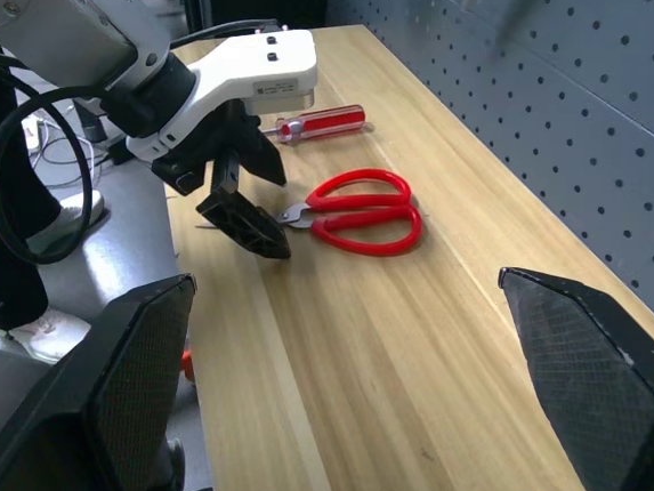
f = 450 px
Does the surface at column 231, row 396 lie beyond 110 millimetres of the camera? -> Yes
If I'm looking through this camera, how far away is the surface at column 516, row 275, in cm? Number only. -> 10.0
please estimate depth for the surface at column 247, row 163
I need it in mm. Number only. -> 294
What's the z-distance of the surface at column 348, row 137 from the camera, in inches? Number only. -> 16.4
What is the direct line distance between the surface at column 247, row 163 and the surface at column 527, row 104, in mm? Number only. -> 223
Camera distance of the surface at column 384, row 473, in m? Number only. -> 0.219
